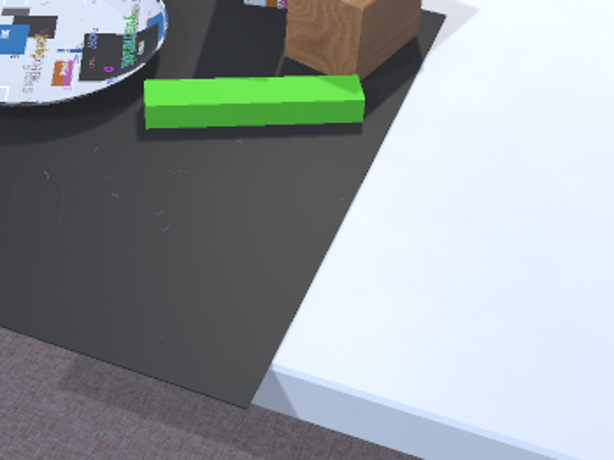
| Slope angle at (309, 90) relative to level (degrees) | 0 deg |
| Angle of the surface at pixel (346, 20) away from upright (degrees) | 0 deg |
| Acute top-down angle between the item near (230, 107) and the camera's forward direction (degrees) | 78 deg |
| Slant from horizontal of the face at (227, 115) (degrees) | 90 deg |
